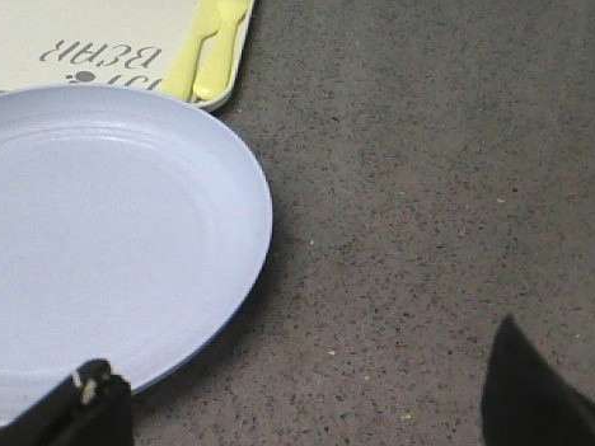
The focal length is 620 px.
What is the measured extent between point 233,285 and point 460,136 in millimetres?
204

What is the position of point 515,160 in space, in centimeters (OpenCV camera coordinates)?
(14.1, -4.0, 40.9)

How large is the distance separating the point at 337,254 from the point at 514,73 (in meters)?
0.233

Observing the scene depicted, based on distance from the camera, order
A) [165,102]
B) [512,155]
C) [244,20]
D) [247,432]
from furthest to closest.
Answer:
[244,20] > [512,155] > [165,102] > [247,432]

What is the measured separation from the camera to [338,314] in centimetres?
32.1

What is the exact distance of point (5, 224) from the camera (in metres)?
0.351

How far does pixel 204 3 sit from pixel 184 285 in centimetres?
28.2

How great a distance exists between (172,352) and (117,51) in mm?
270

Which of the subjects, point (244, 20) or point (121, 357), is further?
point (244, 20)

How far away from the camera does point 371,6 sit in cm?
53.6

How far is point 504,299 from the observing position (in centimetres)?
33.2

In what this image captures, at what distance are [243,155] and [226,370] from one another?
123 millimetres

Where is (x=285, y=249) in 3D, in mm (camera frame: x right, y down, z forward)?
(-7, 15, 349)

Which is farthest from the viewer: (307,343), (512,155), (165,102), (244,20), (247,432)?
(244,20)

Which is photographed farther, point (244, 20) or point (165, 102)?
point (244, 20)

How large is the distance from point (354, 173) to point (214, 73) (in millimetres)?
131

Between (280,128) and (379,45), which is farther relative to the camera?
(379,45)

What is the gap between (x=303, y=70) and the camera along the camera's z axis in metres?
0.468

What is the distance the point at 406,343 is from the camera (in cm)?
31.1

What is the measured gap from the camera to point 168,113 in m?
0.384

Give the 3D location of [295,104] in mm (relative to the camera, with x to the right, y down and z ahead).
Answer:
(-1, -83, 439)

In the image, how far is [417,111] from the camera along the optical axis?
44.0 cm

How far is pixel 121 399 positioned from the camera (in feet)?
0.362
